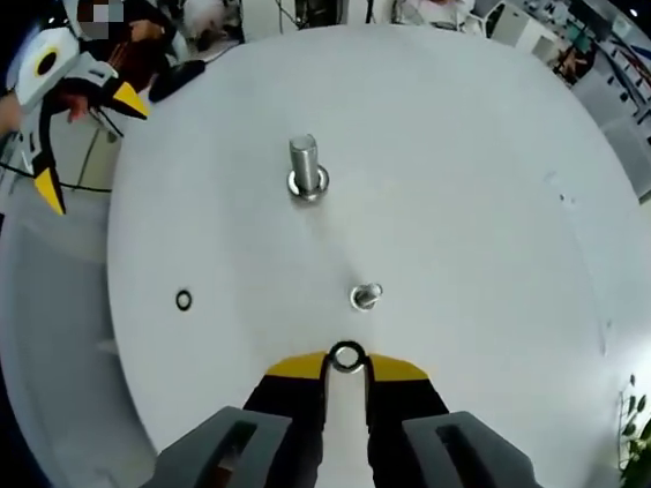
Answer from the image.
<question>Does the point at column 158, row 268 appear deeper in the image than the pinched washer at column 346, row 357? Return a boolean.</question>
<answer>True</answer>
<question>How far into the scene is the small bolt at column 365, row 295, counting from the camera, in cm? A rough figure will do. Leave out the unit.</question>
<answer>19</answer>
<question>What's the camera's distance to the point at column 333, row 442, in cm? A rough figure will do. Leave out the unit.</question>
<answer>15</answer>
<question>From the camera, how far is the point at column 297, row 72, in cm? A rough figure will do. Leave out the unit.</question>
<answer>28</answer>
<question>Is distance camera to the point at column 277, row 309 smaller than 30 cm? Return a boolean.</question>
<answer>True</answer>
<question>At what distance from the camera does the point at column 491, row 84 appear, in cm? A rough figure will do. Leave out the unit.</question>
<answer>29</answer>
